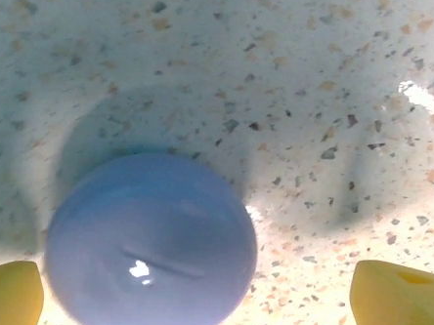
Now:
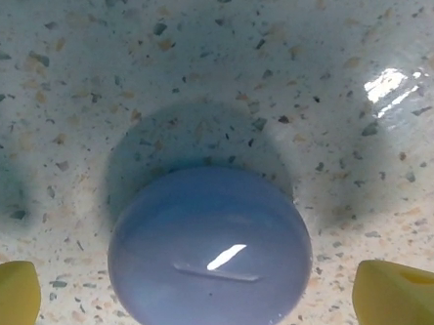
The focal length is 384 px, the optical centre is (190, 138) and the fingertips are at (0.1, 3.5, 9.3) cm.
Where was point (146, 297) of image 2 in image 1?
[80, 281]
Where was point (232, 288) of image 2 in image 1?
[173, 281]
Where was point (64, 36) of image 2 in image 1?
out of view
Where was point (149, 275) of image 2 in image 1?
[90, 254]
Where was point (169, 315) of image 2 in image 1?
[100, 304]
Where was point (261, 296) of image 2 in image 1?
[200, 295]
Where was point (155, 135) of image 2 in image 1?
[127, 113]
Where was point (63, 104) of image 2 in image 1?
[38, 59]
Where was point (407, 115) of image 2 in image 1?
[363, 147]
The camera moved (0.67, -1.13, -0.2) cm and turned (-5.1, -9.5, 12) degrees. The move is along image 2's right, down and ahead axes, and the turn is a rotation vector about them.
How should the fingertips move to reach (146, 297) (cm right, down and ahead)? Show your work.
Match in image 1: (80, 281)
Lens distortion: small
With the camera's turn undone = (80, 281) rotated by (5.1, 9.5, -12) degrees = (175, 252)
Disparity in y = 252 - 297 = -45 px
Pixels from centre = 252 - 138 = 114 px
Depth = (focal length × move down - pixels from centre × move ahead) / disparity = (384 × (-1.13) - 114 × (-0.2)) / (-45) = (-433.92 - (-22.8)) / (-45) = -411.12 / (-45) = 9.1 cm
Right of the camera = (x - centre x) × depth / focal length = (146 - 190) × 9.1 / 384 = -1.0 cm
Down from the camera = (y - centre y) × depth / focal length = (297 - 138) × 9.1 / 384 = 3.8 cm
From the fingertips = (right, down, depth) - fingertips = (-1.0, 3.8, 9.1) - (0.1, 3.5, 9.3) = (-1.1, 0.3, -0.2) cm
Between the fingers? yes
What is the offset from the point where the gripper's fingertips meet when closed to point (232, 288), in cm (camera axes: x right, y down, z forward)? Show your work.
Match in image 1: (173, 281)
Lens distortion: small
With the camera's turn undone = (173, 281) rotated by (5.1, 9.5, -12) degrees = (262, 239)
Disparity in y = 239 - 288 = -49 px
Pixels from centre = 239 - 138 = 101 px
Depth = (focal length × move down - pixels from centre × move ahead) / disparity = (384 × (-1.13) - 101 × (-0.2)) / (-49) = (-433.92 - (-20.2)) / (-49) = -413.72 / (-49) = 8.4 cm
Right of the camera = (x - centre x) × depth / focal length = (232 - 190) × 8.4 / 384 = 0.9 cm
Down from the camera = (y - centre y) × depth / focal length = (288 - 138) × 8.4 / 384 = 3.3 cm
From the fingertips = (right, down, depth) - fingertips = (0.9, 3.3, 8.4) - (0.1, 3.5, 9.3) = (0.8, -0.2, -0.9) cm
Between the fingers? yes
